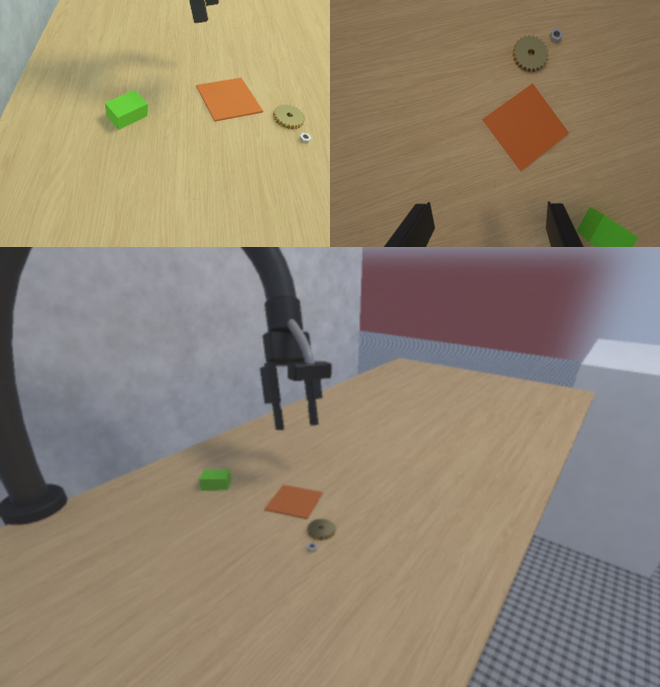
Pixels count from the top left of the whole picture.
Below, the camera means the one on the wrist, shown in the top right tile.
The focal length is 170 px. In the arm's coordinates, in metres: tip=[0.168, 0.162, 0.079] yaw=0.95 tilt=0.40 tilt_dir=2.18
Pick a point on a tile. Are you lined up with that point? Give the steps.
Tile: pixel (525, 127)
Spot straight below the gripper: (485, 178)
Gap right in the picture ≈ 0.048 m
Gap up in the picture ≈ 0.060 m
Picture right, in the arm's axes = (cos(yaw), sin(yaw)) = (cos(0.95), sin(0.95)) = (0.582, 0.813)
Picture up, in the arm's axes = (-sin(yaw), cos(yaw)) = (-0.813, 0.582)
Move = gap right × picture right + gap up × picture up = 0.048 × (0.582, 0.813) + 0.060 × (-0.813, 0.582) = (-0.021, 0.074) m
Goal = tip + move = (0.168, 0.162) + (-0.021, 0.074) = (0.147, 0.236) m
Distance to move = √((-0.021)² + 0.074²) = 0.077 m
Lined up (within 0.02 m)? 0.077 ≥ 0.02, so no
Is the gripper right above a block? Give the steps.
Block: pixel (607, 235)
Spot straight below the gripper: (485, 178)
Gap right in the picture ≈ 0.130 m
Gap up in the picture ≈ -0.060 m
Picture right, in the arm's axes = (cos(yaw), sin(yaw)) = (cos(0.95), sin(0.95)) = (0.582, 0.813)
Picture up, in the arm's axes = (-sin(yaw), cos(yaw)) = (-0.813, 0.582)
Move = gap right × picture right + gap up × picture up = 0.130 × (0.582, 0.813) + (-0.060) × (-0.813, 0.582) = (0.124, 0.071) m
Goal = tip + move = (0.168, 0.162) + (0.124, 0.071) = (0.292, 0.233) m
Distance to move = √(0.124² + 0.071²) = 0.143 m
Lined up (within 0.02 m)? 0.143 ≥ 0.02, so no
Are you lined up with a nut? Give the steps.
Nut: pixel (556, 33)
Spot straight below the gripper: (485, 178)
Gap right in the picture ≈ 0.090 m
Gap up in the picture ≈ 0.179 m
Picture right, in the arm's axes = (cos(yaw), sin(yaw)) = (cos(0.95), sin(0.95)) = (0.582, 0.813)
Picture up, in the arm's axes = (-sin(yaw), cos(yaw)) = (-0.813, 0.582)
Move = gap right × picture right + gap up × picture up = 0.090 × (0.582, 0.813) + 0.179 × (-0.813, 0.582) = (-0.093, 0.177) m
Goal = tip + move = (0.168, 0.162) + (-0.093, 0.177) = (0.075, 0.339) m
Distance to move = √((-0.093)² + 0.177²) = 0.200 m
Lined up (within 0.02 m)? 0.200 ≥ 0.02, so no
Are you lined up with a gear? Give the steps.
Gear: pixel (532, 48)
Spot straight below the gripper: (485, 178)
Gap right in the picture ≈ 0.058 m
Gap up in the picture ≈ 0.155 m
Picture right, in the arm's axes = (cos(yaw), sin(yaw)) = (cos(0.95), sin(0.95)) = (0.582, 0.813)
Picture up, in the arm's axes = (-sin(yaw), cos(yaw)) = (-0.813, 0.582)
Move = gap right × picture right + gap up × picture up = 0.058 × (0.582, 0.813) + 0.155 × (-0.813, 0.582) = (-0.092, 0.137) m
Goal = tip + move = (0.168, 0.162) + (-0.092, 0.137) = (0.076, 0.299) m
Distance to move = √((-0.092)² + 0.137²) = 0.165 m
Lined up (within 0.02 m)? 0.165 ≥ 0.02, so no
